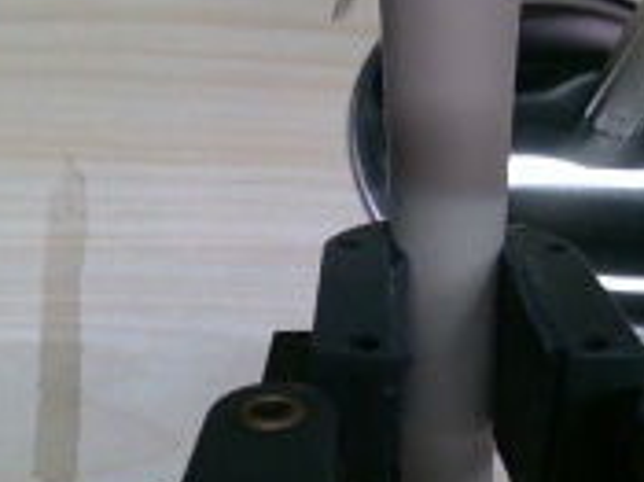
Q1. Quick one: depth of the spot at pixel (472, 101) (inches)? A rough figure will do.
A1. Close to 3 in.

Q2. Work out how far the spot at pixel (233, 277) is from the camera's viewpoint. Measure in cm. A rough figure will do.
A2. Close to 21 cm.

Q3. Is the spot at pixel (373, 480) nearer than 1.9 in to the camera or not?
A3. no

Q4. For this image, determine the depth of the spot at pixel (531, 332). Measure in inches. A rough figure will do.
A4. That's 3 in.

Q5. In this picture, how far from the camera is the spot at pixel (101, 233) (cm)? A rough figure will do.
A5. Depth: 21 cm.

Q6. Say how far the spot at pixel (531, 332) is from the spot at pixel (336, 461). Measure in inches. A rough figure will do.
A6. It comes to 1 in.

